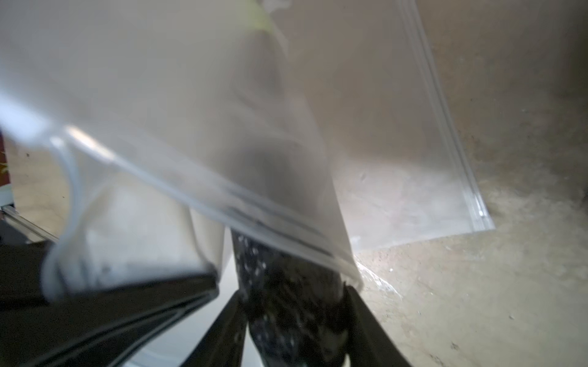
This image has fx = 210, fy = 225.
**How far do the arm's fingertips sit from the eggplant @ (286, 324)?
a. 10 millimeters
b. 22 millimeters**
b

